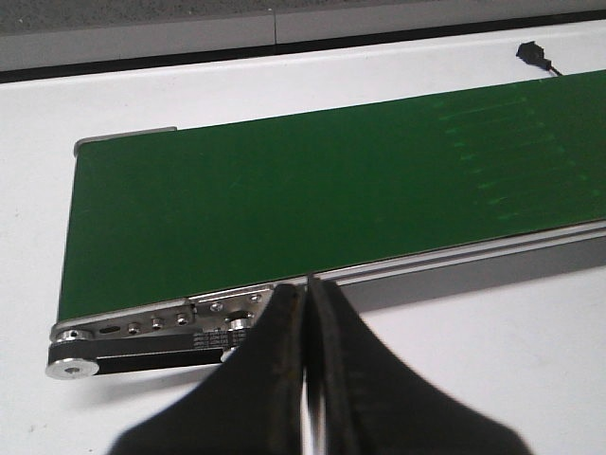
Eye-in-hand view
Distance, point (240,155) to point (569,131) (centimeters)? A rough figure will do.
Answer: ~26 centimeters.
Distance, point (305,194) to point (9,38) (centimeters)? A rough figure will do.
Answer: ~38 centimeters.
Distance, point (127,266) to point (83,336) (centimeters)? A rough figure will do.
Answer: ~5 centimeters.
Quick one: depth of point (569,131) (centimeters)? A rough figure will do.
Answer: ~37 centimeters.
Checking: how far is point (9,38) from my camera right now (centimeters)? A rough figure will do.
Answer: ~49 centimeters.
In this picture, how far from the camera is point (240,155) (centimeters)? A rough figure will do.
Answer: ~36 centimeters.
